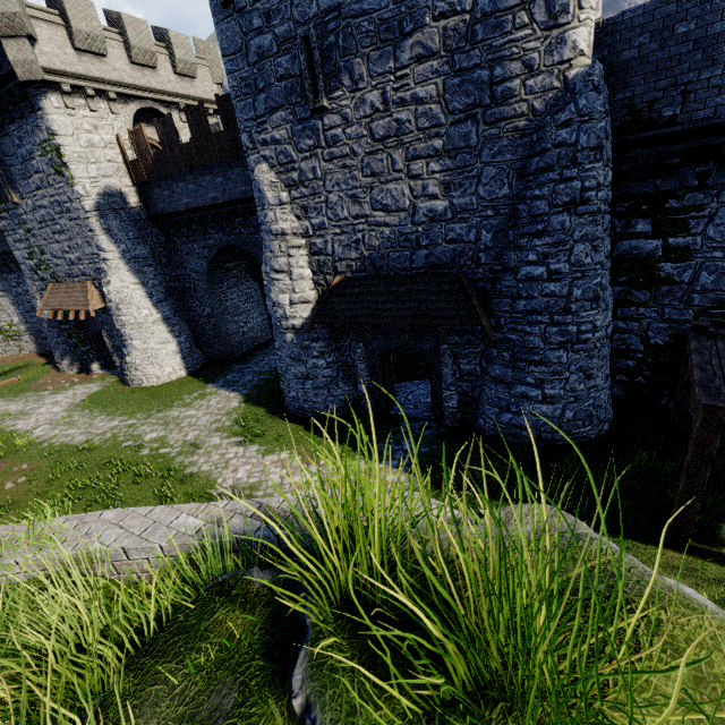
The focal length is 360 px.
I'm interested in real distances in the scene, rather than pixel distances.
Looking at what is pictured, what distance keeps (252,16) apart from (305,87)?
2.44 metres

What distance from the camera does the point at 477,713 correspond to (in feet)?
4.23

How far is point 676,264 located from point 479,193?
555cm

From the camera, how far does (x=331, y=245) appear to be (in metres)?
12.0

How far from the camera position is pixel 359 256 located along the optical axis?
11750 millimetres

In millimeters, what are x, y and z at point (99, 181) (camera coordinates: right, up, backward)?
(-12522, 8590, -17234)

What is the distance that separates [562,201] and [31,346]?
36436 millimetres

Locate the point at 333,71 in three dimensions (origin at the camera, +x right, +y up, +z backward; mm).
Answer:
(-780, 7847, -9789)

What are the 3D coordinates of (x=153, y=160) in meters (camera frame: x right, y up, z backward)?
(-9.88, 9.56, -17.14)

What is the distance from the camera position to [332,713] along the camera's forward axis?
4.56ft

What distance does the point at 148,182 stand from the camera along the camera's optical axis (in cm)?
1831

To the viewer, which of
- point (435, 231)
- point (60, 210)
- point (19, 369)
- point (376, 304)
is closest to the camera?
point (435, 231)

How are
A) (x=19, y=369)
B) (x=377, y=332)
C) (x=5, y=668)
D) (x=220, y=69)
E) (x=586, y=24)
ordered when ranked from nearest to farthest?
(x=5, y=668)
(x=586, y=24)
(x=377, y=332)
(x=220, y=69)
(x=19, y=369)

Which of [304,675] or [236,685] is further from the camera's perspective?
[236,685]

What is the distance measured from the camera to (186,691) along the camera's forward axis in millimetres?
1836

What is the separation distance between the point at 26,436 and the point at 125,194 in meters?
12.5

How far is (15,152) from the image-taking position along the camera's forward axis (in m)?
17.6

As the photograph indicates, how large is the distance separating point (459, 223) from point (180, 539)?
9.63m

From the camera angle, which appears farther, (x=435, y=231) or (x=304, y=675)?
(x=435, y=231)

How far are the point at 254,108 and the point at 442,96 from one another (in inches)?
234

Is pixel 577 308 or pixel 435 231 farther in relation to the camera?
pixel 435 231

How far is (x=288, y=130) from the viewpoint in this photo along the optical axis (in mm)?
11047

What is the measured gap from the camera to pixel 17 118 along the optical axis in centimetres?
1617
